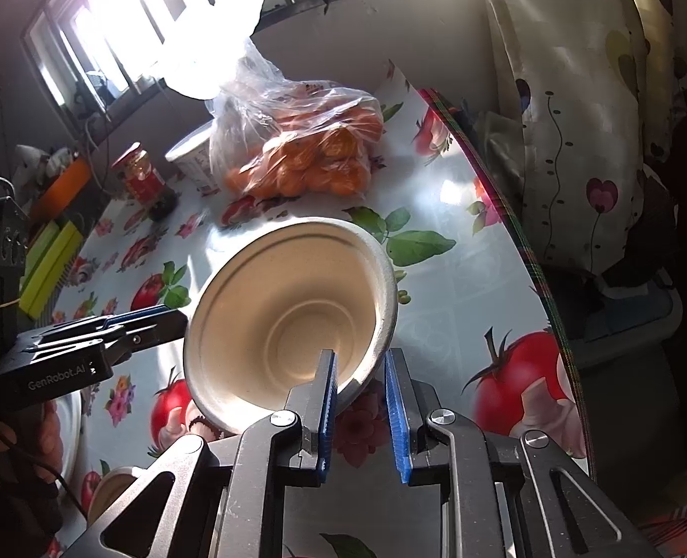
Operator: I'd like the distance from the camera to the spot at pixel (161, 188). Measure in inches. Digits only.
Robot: 17.5
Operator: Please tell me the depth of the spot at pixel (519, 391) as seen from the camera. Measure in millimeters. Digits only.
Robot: 129
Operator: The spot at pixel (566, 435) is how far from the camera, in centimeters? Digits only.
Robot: 10.1
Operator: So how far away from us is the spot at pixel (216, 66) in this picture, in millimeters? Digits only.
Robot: 185
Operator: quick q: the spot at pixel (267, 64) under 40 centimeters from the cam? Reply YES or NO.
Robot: YES
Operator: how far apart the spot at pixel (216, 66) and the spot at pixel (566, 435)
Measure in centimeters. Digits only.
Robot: 32.7
